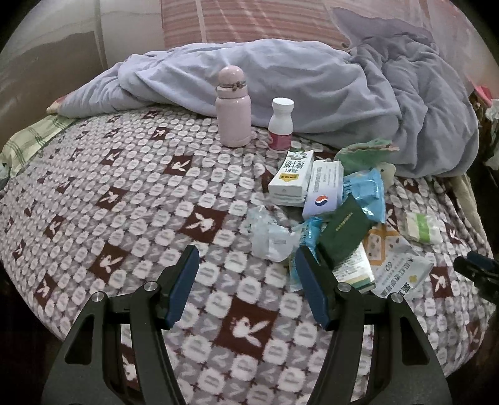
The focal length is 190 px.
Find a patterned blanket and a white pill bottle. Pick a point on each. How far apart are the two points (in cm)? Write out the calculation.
Patterned blanket: at (131, 199), depth ≈ 28.3 cm
White pill bottle: at (281, 125), depth ≈ 33.1 cm
Difference in the image plane ≈ 29.3 cm
Depth difference = 33.1 - 28.3 = 4.8 cm
Straight-line distance = √(difference in the image plane² + depth difference²) = √(29.3² + 4.8²) = 29.7 cm
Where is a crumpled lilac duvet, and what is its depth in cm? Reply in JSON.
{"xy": [327, 93], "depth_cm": 30.1}
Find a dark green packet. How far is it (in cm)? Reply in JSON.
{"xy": [343, 232], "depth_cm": 17.7}
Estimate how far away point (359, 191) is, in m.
0.222
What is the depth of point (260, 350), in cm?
14.8
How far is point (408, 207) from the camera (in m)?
0.260
